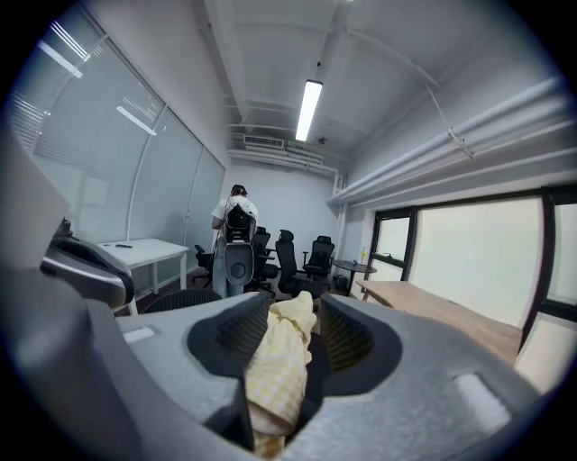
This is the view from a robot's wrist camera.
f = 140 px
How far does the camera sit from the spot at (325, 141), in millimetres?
It's roughly 2643 millimetres from the lens.
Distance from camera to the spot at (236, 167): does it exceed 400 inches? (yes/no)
No.
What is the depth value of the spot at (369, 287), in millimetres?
I'd say 1244 millimetres.
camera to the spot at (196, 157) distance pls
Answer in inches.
I'd say 83.3 inches.
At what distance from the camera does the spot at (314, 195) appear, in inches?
Approximately 150.5 inches.
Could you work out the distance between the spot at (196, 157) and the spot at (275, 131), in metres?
2.115 metres
